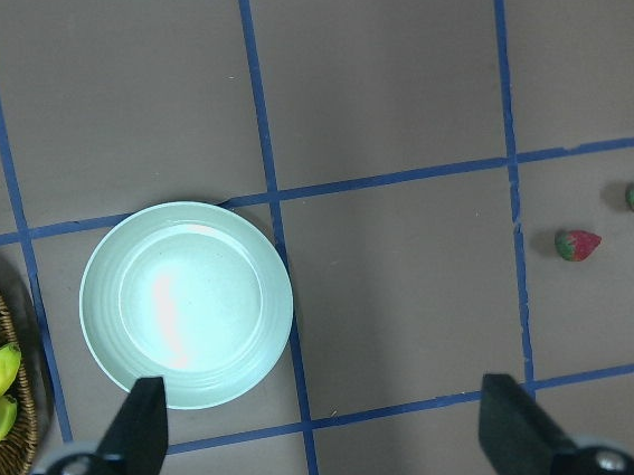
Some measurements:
How far does the camera sit from the plate @ (x=188, y=300), in centimetres? 50.3 centimeters
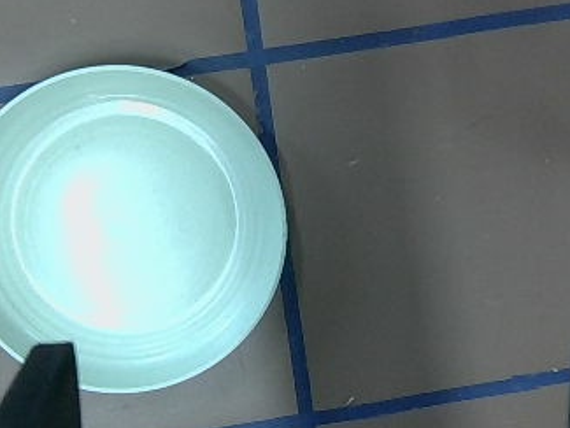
How far does the camera sit from the plate @ (x=120, y=209), in centimetres? 49.9 centimeters
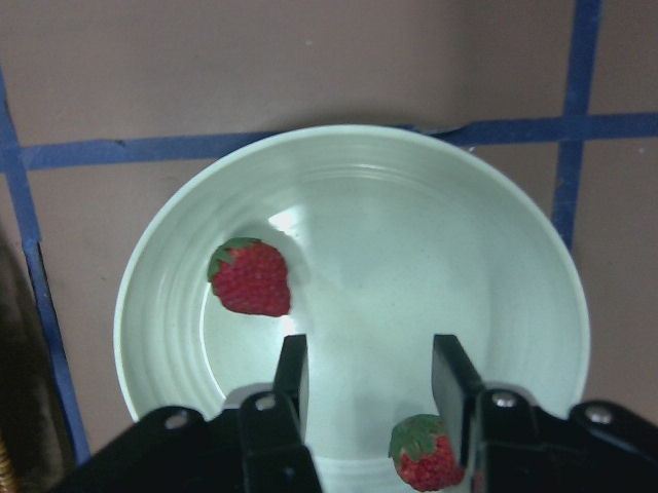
How far does the camera sit from the red strawberry @ (x=248, y=271), in centimetres? 19.6 centimeters
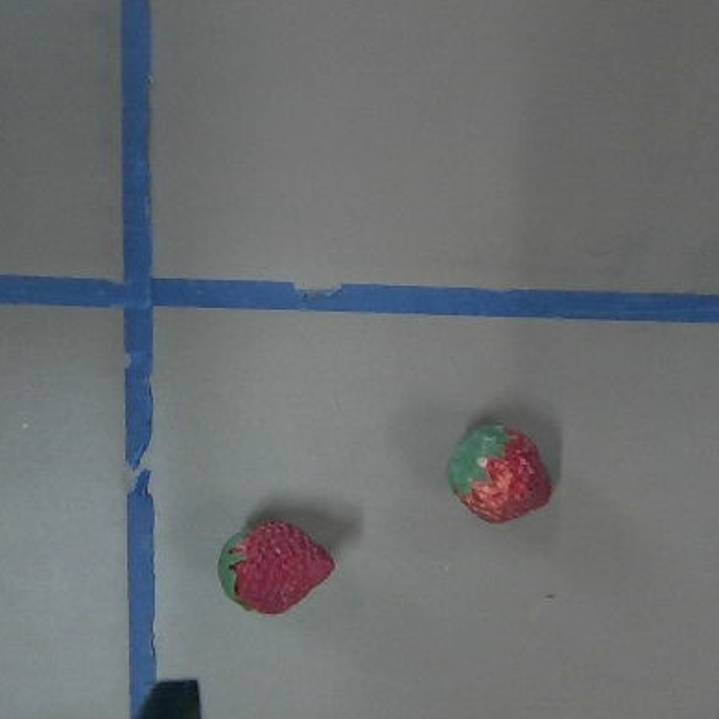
How far does the camera sit from the red strawberry @ (x=271, y=565), in centimetres? 28.5 centimeters
